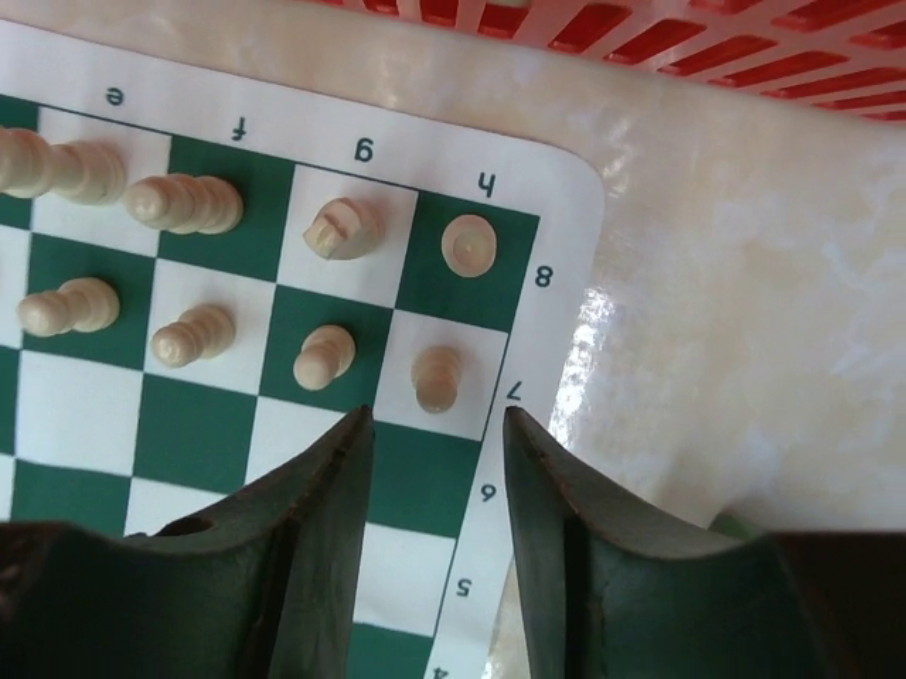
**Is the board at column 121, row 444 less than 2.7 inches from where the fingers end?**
no

